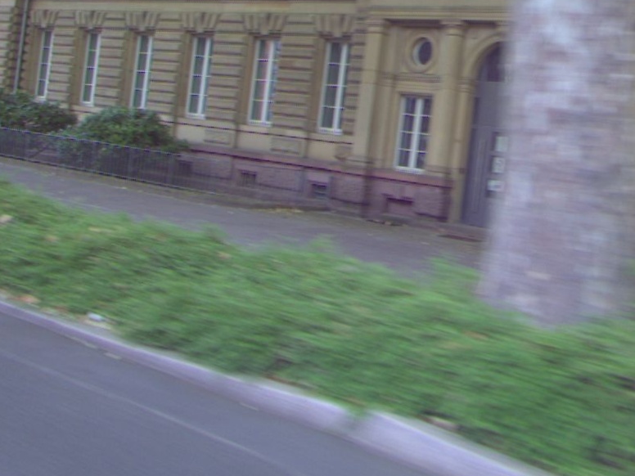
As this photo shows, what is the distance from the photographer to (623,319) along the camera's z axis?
4.44m

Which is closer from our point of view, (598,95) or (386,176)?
(598,95)

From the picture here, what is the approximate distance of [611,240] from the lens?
450 centimetres

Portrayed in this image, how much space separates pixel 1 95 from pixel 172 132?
531 centimetres

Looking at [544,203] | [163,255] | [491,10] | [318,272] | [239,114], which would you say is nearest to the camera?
[544,203]

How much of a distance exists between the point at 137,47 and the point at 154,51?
128 centimetres

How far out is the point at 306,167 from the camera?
67.2 feet

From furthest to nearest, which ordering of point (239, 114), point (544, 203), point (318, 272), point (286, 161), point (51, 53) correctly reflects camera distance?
1. point (51, 53)
2. point (239, 114)
3. point (286, 161)
4. point (318, 272)
5. point (544, 203)

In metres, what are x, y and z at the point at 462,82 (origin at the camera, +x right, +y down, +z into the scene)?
(3.09, -3.18, 16.79)

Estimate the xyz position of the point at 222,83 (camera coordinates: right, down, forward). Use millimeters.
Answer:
(-2514, -4031, 22402)

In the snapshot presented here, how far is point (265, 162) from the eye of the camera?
70.0 ft

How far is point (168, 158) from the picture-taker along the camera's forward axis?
21.2 m

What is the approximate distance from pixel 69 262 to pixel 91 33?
70.6 feet

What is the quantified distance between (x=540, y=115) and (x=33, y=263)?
4469 mm

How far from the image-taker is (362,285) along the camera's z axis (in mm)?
5973

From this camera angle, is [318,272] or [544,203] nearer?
[544,203]

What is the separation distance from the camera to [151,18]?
24376mm

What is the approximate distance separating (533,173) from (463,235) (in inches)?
464

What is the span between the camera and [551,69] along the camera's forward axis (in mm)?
4576

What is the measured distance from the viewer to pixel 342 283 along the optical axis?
5.95 m

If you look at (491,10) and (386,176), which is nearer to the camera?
(491,10)

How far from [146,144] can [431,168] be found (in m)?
7.66

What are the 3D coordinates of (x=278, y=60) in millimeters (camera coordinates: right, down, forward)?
(-1077, -4925, 23575)
